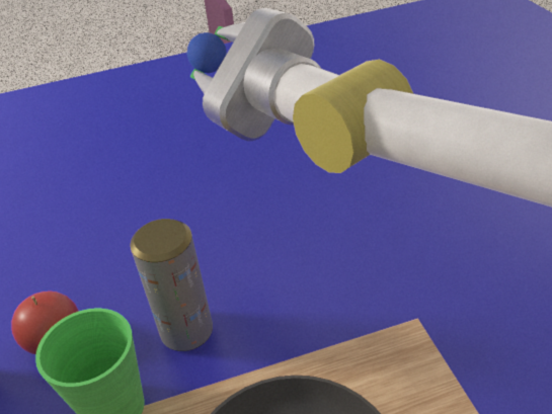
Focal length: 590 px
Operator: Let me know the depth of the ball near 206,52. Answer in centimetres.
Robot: roughly 58.7 cm
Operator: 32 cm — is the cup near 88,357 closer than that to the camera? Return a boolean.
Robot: false
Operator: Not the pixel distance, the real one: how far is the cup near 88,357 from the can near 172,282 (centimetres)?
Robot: roughly 10.3 cm
